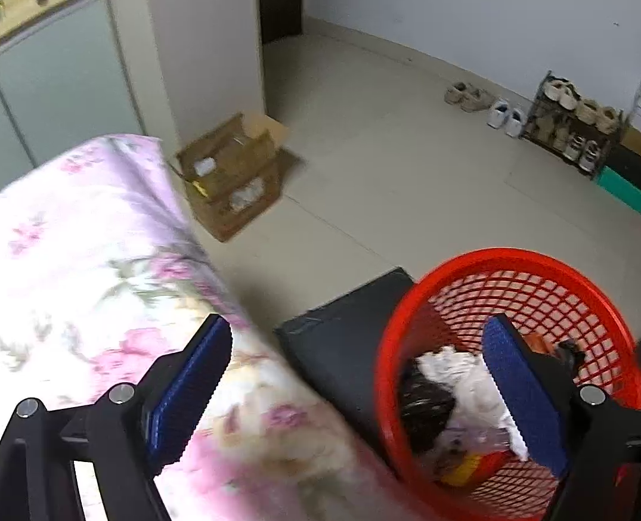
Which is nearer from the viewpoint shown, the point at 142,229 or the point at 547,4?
the point at 142,229

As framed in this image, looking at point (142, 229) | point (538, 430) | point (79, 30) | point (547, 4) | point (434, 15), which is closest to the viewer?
point (538, 430)

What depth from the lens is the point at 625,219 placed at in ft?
3.742

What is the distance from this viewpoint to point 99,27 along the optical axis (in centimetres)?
72.8

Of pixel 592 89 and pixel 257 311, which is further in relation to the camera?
pixel 592 89

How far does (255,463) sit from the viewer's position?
0.159 meters

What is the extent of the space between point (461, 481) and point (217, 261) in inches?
35.90

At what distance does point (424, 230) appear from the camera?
1115 millimetres

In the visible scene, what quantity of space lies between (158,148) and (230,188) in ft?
2.064

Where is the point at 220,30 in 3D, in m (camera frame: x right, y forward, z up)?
(-0.273, 0.790, 0.581)

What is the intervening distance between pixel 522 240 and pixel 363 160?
0.635 meters

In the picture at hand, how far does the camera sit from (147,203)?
0.275 meters

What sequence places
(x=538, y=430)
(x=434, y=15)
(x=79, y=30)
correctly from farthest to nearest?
(x=434, y=15)
(x=79, y=30)
(x=538, y=430)

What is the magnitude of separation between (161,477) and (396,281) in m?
0.348

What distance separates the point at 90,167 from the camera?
287 mm

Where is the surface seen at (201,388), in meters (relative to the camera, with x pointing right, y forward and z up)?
(-0.031, 0.089, -0.034)

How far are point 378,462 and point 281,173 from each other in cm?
117.2

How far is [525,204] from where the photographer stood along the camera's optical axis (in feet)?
3.883

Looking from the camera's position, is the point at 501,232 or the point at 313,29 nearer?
the point at 501,232

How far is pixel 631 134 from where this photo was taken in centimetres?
103.0

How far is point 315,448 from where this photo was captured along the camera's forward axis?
16.9 cm

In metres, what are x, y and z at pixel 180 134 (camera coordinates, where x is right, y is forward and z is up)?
(-0.393, 0.920, 0.337)

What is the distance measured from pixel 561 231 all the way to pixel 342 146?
0.886 metres
